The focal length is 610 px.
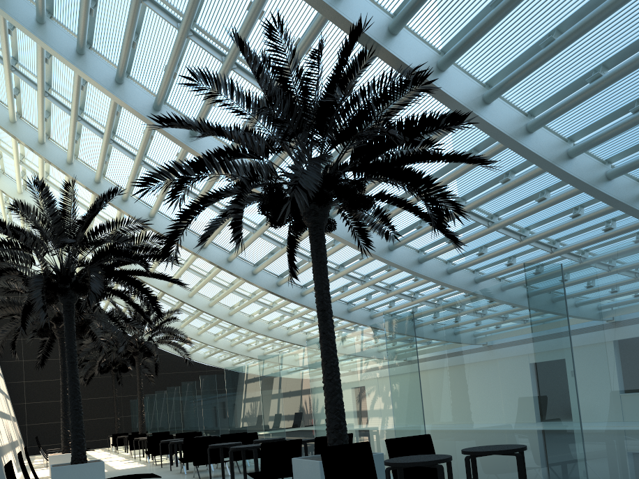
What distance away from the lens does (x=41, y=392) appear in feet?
111

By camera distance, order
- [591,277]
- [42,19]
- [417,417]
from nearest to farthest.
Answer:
1. [591,277]
2. [417,417]
3. [42,19]

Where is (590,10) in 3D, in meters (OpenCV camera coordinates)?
(3.70, -3.06, 9.09)

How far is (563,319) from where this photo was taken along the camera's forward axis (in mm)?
6306

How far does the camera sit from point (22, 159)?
73.2 feet

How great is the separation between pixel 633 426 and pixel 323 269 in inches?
190

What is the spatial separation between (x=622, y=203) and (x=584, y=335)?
6.30 m

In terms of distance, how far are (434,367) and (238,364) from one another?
31.6 meters

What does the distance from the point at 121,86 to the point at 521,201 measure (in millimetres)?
9267

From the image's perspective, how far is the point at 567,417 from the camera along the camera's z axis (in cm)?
599

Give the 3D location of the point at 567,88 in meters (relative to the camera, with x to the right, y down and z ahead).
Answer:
(3.96, -2.35, 10.38)

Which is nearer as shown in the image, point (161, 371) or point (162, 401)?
point (162, 401)

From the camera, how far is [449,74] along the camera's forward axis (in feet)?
34.3

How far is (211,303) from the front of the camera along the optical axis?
26.0 m

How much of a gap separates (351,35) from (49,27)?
8.36m

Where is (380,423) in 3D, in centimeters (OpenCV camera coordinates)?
(101, 299, 962)

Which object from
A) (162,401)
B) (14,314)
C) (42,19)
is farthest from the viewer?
(162,401)

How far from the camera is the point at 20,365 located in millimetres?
33920

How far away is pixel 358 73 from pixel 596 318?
5.61m

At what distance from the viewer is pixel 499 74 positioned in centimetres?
1057

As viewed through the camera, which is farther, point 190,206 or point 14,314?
point 14,314

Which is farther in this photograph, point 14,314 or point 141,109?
point 14,314

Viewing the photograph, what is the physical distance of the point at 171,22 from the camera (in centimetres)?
1225
